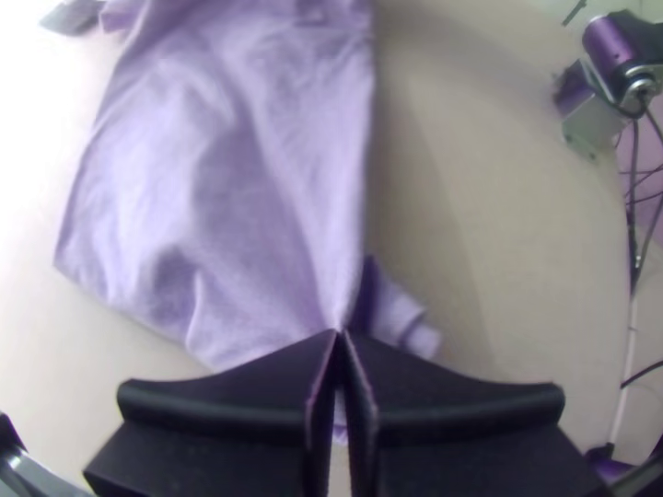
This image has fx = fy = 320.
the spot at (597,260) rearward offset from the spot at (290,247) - 5 cm
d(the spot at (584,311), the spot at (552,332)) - 4 cm
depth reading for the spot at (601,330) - 19 cm
